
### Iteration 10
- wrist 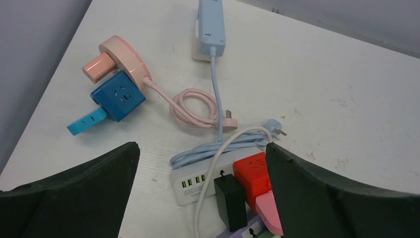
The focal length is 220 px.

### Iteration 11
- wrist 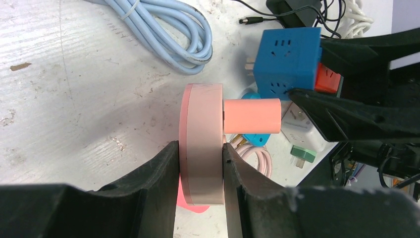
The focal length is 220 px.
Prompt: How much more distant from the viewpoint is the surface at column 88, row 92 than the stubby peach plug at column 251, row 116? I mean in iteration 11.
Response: Approximately 0.026 m.

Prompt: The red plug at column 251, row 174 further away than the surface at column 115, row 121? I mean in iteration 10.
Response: No.

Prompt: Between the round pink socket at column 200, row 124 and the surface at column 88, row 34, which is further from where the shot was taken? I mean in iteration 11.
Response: The surface at column 88, row 34.

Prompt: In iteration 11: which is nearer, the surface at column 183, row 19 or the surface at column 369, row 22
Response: The surface at column 183, row 19.

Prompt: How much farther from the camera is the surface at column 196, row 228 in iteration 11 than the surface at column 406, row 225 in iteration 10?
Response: 0.244 m.

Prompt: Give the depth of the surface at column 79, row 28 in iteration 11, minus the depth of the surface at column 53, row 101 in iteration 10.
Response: -0.202 m.

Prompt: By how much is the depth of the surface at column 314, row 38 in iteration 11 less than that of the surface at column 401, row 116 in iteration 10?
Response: 0.298 m.

